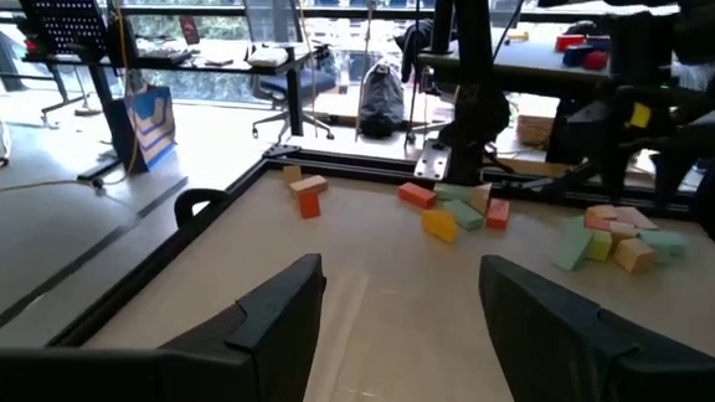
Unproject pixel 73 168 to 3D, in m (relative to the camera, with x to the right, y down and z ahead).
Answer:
(-2.052, -0.238, 2.861)

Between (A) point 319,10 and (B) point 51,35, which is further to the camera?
(A) point 319,10

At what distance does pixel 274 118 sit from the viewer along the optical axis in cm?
336.6

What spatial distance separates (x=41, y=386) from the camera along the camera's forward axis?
36 millimetres

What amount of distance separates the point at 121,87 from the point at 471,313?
9.758 ft

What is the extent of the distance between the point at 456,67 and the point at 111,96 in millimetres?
2576

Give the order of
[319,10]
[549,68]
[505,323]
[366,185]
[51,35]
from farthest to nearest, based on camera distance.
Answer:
[319,10] > [51,35] > [549,68] > [366,185] > [505,323]

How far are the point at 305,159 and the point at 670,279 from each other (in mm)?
598

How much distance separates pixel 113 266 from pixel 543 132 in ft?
8.868

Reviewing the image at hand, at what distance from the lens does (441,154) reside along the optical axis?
77.1 cm

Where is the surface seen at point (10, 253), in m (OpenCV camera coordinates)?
(-1.769, 0.268, 2.004)

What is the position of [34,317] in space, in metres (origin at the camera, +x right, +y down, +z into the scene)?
(-1.346, 0.483, 1.634)

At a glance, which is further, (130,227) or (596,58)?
(130,227)

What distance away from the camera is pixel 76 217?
2.312 m

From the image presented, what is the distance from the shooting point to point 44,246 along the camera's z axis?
81.44 inches

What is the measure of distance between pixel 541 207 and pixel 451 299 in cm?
27.7

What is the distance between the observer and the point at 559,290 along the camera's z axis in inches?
3.18

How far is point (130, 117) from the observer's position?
2.704 m

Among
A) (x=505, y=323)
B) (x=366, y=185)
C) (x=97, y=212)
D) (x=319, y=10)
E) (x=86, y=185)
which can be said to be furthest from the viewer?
(x=319, y=10)

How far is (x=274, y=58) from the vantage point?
2.013 metres

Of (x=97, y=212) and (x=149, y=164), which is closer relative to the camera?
(x=97, y=212)

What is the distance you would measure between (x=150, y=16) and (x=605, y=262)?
3.800m

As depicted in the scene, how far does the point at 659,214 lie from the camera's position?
61.9cm
